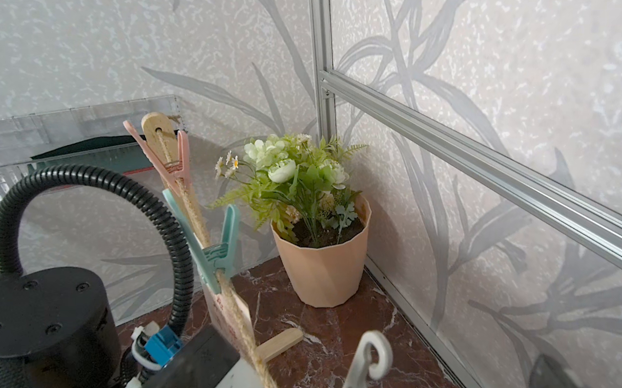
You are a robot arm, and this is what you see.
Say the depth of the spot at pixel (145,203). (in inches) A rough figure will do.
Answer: ~8 inches.
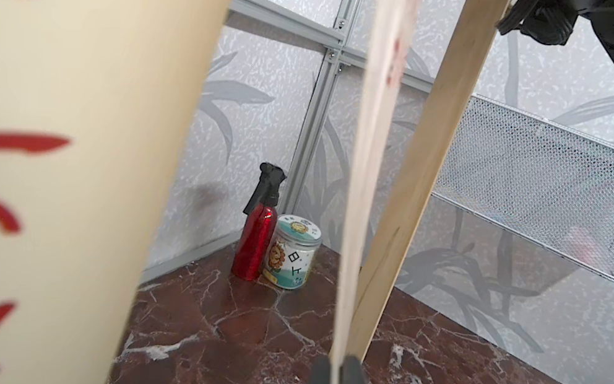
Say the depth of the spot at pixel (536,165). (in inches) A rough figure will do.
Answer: ~29 inches.
